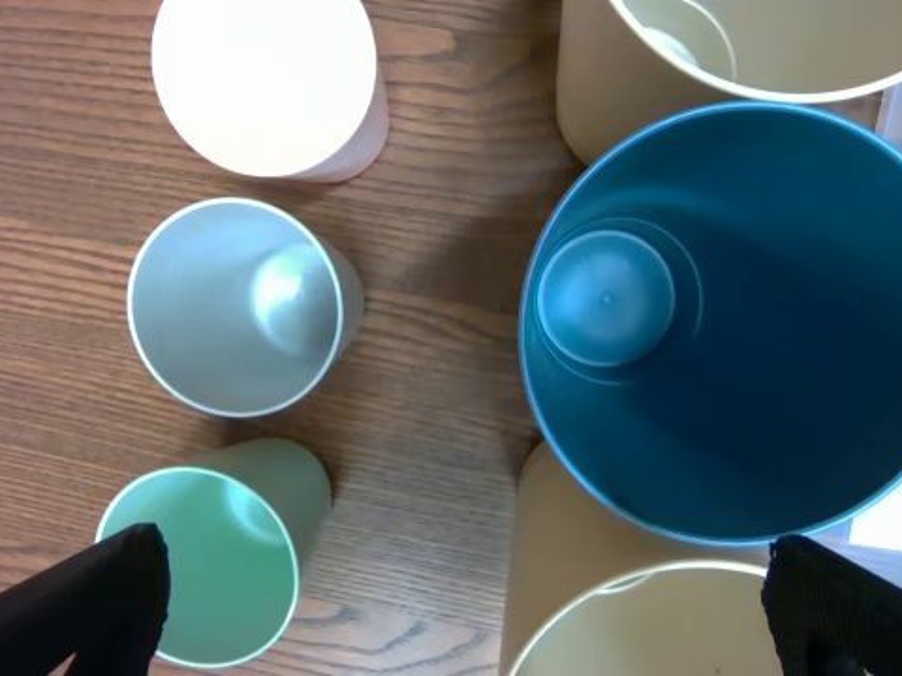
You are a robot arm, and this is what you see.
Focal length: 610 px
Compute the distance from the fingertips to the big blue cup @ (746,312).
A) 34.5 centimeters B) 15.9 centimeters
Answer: B
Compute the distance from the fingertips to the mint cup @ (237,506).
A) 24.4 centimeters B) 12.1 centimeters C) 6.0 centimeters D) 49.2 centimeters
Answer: A
